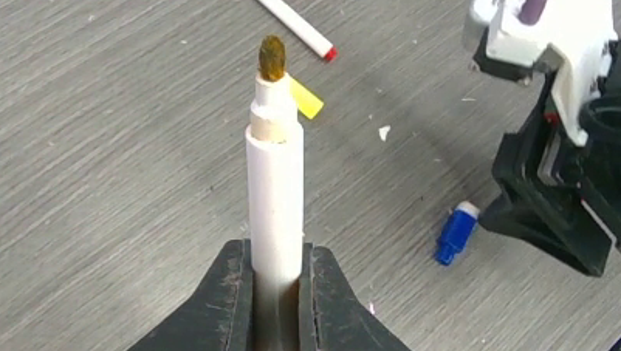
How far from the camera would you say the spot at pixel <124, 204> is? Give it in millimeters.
about 355 mm

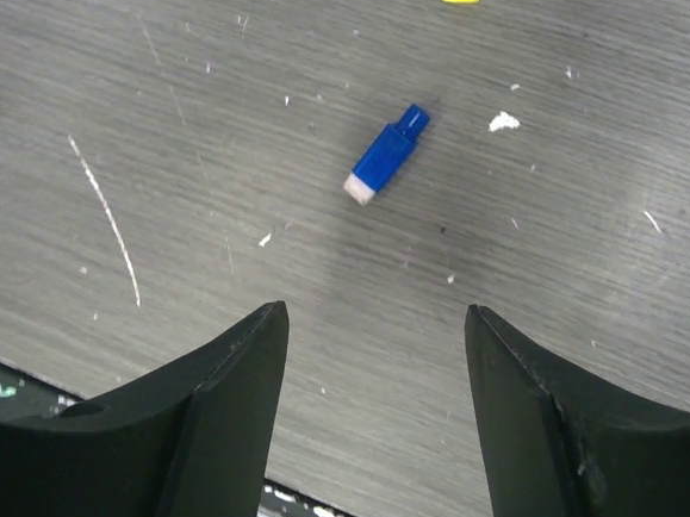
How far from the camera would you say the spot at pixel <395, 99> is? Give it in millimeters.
about 190 mm

